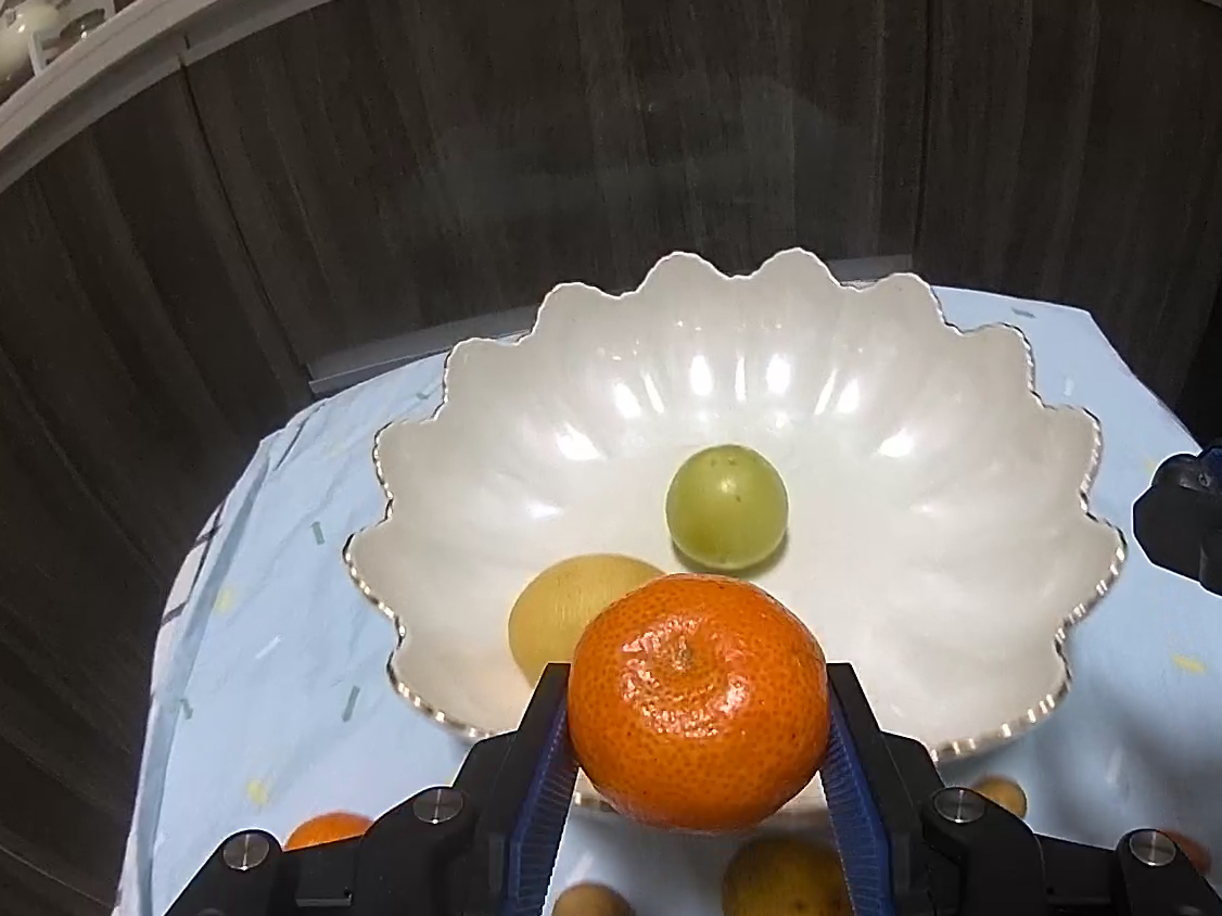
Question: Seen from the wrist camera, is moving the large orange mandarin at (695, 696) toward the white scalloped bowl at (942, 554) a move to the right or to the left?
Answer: right

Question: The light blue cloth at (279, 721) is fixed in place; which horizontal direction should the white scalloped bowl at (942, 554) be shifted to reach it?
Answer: left

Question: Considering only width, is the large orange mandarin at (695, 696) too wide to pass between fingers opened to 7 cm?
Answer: No.

